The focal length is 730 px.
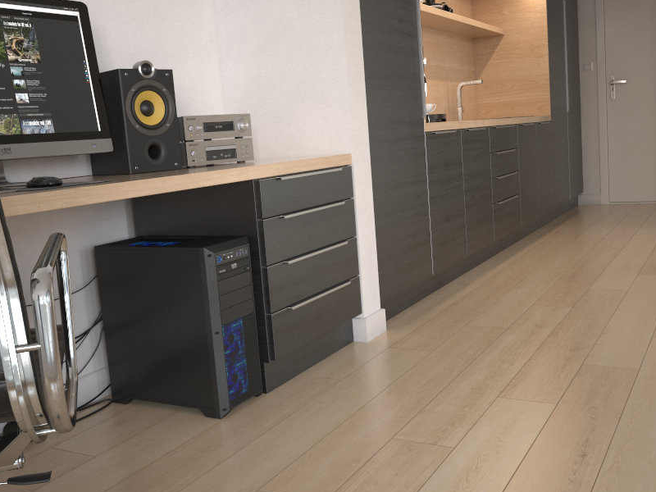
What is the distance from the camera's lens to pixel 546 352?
8.51 feet

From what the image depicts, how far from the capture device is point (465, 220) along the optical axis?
3.94m

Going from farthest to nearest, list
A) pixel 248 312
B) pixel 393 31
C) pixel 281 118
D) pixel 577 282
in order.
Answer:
pixel 577 282, pixel 393 31, pixel 281 118, pixel 248 312

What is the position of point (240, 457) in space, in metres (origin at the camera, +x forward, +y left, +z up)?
(1.94, 0.23, -0.56)

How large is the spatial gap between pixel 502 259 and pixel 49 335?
3649 millimetres

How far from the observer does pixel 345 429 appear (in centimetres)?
207

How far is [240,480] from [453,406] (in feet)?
2.28

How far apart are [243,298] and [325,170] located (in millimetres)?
603

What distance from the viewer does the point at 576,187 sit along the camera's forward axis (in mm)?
6527

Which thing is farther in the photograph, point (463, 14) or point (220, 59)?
point (463, 14)

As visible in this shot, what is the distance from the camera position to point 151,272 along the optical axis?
226 centimetres

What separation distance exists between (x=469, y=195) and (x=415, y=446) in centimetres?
229

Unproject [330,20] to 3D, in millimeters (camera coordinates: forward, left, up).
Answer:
(2752, -8, 858)

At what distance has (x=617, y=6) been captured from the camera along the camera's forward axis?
6376 millimetres

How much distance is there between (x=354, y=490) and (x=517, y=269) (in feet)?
8.55

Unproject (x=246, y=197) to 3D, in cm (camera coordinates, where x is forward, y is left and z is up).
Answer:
(231, 26, 16)

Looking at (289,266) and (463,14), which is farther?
(463,14)

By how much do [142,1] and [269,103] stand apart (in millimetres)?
619

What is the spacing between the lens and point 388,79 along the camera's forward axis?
3.08 m

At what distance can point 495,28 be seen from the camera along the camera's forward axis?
551 centimetres

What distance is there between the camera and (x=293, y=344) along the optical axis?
8.08 ft

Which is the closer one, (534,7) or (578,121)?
(534,7)

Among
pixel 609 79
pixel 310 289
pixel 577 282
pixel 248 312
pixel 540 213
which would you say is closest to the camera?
pixel 248 312
